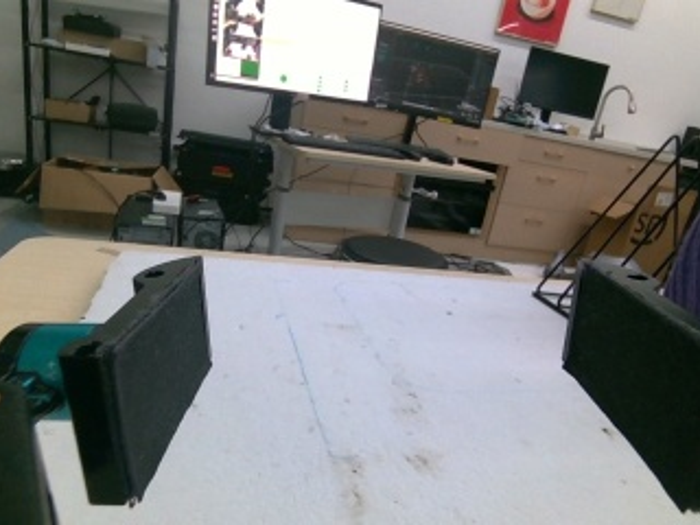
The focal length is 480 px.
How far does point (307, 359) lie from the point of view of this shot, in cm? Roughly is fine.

30cm

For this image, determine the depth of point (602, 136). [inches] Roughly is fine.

141in

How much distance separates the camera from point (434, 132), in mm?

2709mm

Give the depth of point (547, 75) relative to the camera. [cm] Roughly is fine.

326cm

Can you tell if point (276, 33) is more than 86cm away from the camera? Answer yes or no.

Yes

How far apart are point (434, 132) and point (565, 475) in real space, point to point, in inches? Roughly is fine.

104in

